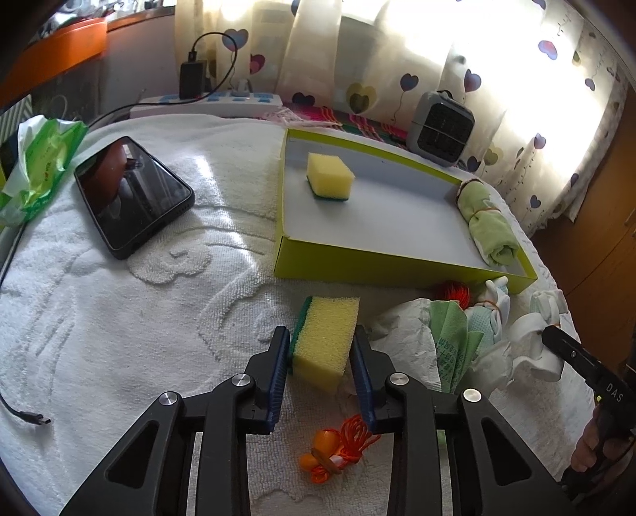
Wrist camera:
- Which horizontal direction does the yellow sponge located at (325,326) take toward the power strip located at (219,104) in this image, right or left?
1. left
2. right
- 1.
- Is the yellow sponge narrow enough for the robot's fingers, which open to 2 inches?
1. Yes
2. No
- 1.
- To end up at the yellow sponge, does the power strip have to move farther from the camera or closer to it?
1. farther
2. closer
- 2.
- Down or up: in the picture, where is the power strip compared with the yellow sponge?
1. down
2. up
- 2.
